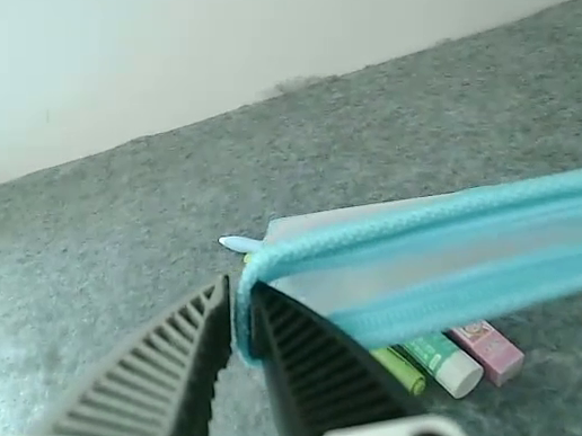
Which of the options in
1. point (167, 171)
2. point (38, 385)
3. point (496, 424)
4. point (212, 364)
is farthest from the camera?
point (167, 171)

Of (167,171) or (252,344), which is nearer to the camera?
(252,344)

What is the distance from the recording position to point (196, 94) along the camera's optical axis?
47.8 centimetres

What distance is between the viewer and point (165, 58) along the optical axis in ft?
1.512

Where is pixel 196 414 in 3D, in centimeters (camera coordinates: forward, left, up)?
(9.2, 1.7, -3.5)

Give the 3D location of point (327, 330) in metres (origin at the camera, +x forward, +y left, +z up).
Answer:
(0.106, -0.008, -0.023)

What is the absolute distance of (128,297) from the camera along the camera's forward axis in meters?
0.328

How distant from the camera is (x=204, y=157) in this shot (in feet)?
1.312

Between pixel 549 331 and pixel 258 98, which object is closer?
pixel 549 331

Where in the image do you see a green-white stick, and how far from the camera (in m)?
[444, 362], 0.236 m

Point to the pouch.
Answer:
(448, 260)

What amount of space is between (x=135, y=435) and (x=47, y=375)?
268 millimetres

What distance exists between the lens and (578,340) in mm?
239

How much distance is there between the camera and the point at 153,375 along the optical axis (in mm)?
90

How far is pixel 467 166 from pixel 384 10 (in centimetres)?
22.1

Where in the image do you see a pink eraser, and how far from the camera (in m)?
(490,349), 0.239 m

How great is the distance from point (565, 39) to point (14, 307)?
43.8 cm

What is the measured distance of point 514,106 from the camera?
34.2 centimetres

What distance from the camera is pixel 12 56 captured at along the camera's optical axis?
43.7cm

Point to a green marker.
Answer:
[397, 372]

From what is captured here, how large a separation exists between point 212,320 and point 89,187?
1.136ft
